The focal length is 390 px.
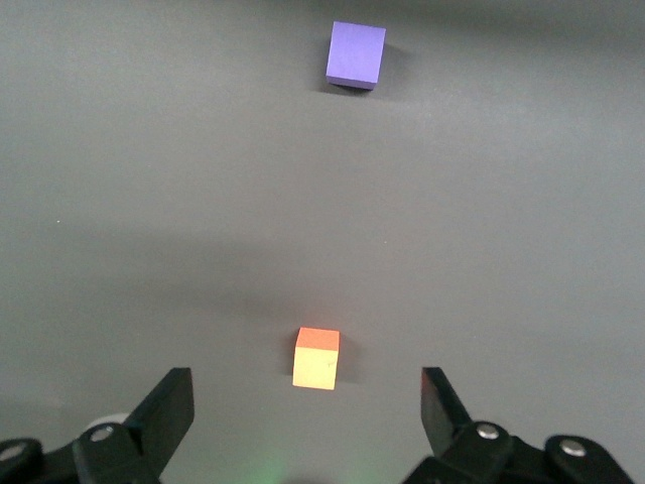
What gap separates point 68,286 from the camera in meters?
0.603

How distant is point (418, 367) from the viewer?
0.603 meters

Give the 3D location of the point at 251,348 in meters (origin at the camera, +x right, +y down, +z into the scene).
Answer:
(-0.115, 0.164, 0.610)

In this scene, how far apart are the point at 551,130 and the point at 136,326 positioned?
66.7 cm

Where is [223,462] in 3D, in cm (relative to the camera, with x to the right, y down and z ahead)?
(-17.5, 37.6, 66.4)

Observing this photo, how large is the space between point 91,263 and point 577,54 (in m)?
0.737

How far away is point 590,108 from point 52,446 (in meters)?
0.991

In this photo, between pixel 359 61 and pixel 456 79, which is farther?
pixel 456 79

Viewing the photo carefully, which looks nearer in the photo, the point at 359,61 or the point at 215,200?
the point at 359,61

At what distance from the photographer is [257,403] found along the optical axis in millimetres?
633

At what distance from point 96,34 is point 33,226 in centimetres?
29.4

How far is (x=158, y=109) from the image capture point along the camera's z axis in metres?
0.532

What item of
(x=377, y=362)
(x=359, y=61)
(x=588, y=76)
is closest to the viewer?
(x=359, y=61)

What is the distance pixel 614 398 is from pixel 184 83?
78.6cm

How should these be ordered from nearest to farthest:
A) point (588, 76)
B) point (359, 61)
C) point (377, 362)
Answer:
point (359, 61)
point (588, 76)
point (377, 362)

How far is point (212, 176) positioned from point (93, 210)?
18.9 centimetres

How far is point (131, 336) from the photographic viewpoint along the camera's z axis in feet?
2.022

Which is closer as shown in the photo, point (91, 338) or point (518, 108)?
point (518, 108)

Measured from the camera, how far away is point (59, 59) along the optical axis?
524 mm

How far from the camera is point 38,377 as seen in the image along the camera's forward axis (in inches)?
25.33

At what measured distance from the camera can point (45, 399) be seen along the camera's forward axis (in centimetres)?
65.3

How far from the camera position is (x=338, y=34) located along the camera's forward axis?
17.68 inches

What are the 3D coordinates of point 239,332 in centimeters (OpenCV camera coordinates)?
(-13.3, 13.8, 60.5)
